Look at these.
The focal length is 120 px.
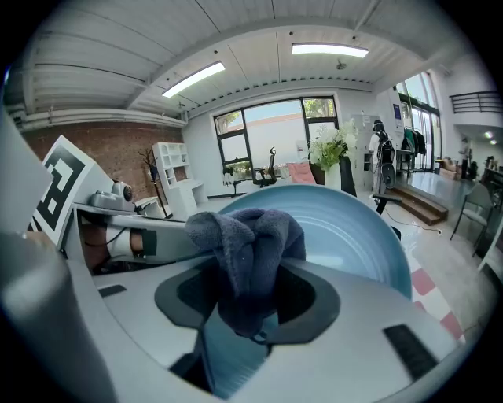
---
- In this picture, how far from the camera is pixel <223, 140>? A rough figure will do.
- around 3.3 m
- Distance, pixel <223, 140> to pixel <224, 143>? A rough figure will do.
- around 0.1 m
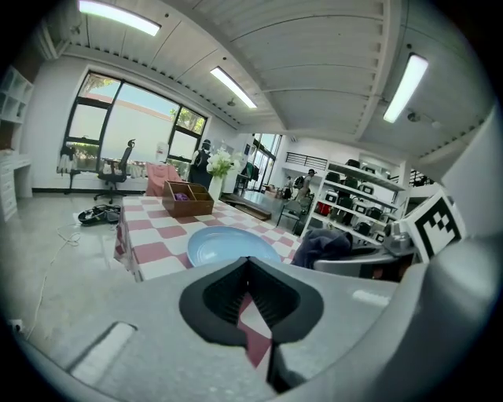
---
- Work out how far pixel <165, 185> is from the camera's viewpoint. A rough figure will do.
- around 0.5 m
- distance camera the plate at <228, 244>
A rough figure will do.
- around 0.4 m
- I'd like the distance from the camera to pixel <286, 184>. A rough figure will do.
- around 4.9 m
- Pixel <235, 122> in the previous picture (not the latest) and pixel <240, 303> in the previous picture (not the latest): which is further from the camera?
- pixel <235, 122> in the previous picture (not the latest)
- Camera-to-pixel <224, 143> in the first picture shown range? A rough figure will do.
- around 3.4 m
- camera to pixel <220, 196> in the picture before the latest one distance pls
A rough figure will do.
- around 3.7 m
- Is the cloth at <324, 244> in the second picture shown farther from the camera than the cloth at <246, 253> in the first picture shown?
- yes
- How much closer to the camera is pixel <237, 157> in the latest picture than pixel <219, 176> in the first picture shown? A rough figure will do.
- 2.8 m
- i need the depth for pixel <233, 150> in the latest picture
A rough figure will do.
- around 3.8 m
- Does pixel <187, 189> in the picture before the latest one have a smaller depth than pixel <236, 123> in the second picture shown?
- yes
